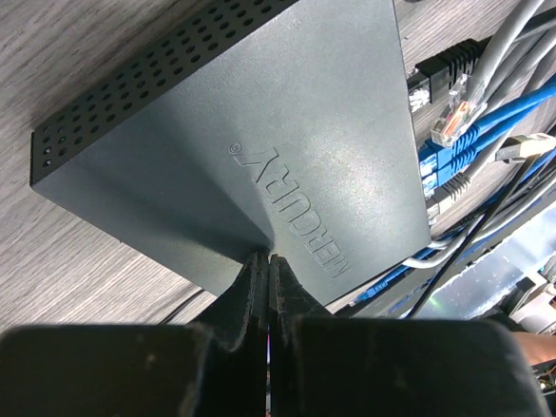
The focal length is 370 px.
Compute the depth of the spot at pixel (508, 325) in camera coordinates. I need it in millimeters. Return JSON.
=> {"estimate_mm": 899}
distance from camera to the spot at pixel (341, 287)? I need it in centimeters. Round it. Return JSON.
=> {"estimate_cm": 19}
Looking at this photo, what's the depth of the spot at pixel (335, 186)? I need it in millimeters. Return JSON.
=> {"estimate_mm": 129}
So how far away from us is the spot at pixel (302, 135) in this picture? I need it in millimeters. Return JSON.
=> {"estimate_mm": 107}
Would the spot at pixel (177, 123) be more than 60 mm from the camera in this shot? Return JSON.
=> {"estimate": true}
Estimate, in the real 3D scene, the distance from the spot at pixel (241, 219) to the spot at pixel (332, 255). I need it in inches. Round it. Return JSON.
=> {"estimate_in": 2}
